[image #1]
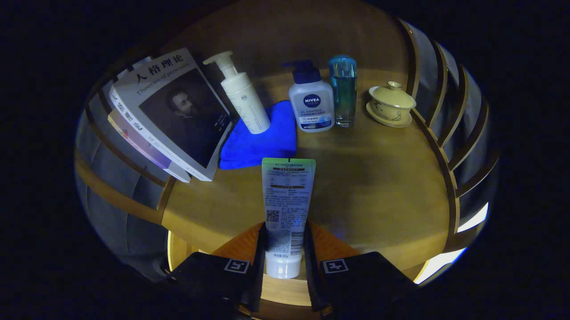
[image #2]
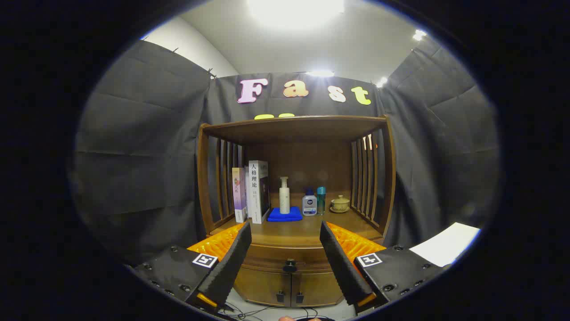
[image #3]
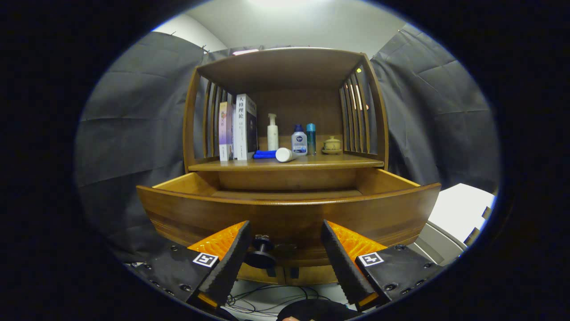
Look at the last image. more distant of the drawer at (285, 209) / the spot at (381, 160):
spot at (381, 160)
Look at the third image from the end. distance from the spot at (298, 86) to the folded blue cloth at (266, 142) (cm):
11
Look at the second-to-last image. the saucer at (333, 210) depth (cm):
59
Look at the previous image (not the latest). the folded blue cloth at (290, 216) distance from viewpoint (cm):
53
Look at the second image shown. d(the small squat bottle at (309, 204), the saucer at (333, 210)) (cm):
12
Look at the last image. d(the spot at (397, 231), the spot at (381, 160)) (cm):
23
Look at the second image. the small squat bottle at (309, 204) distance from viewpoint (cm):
58
